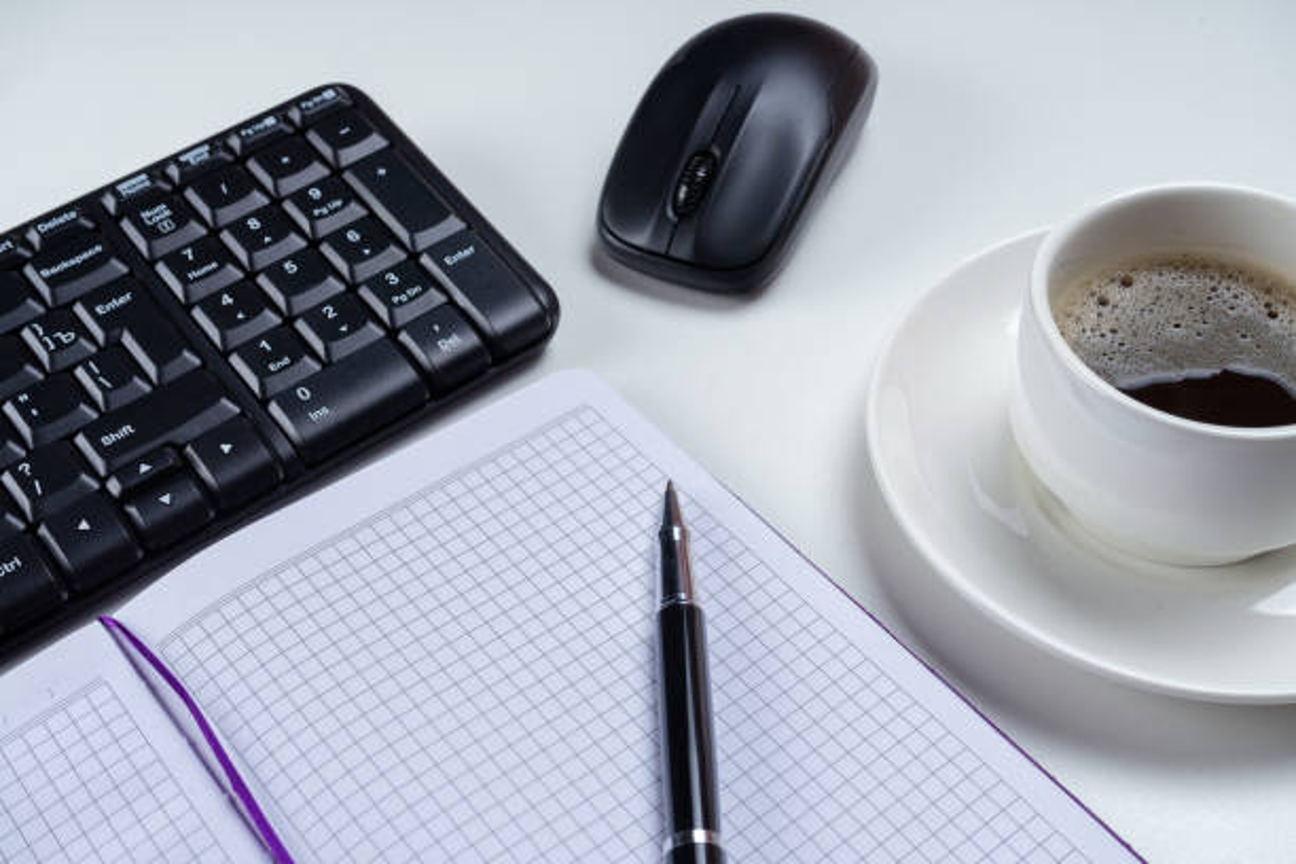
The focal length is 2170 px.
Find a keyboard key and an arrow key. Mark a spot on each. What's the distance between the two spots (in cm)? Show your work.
Keyboard key: at (155, 422), depth ≈ 51.2 cm
Arrow key: at (90, 543), depth ≈ 49.3 cm
Difference across the image ≈ 2.9 cm
Depth difference = 51.2 − 49.3 = 1.9 cm
Distance = √(difference across the image² + depth difference²) = √(2.9² + 1.9²) = 3.5 cm
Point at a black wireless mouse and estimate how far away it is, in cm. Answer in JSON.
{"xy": [733, 149], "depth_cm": 56.8}
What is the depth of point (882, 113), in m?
0.620
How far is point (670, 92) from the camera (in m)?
0.586
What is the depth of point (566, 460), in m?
0.517
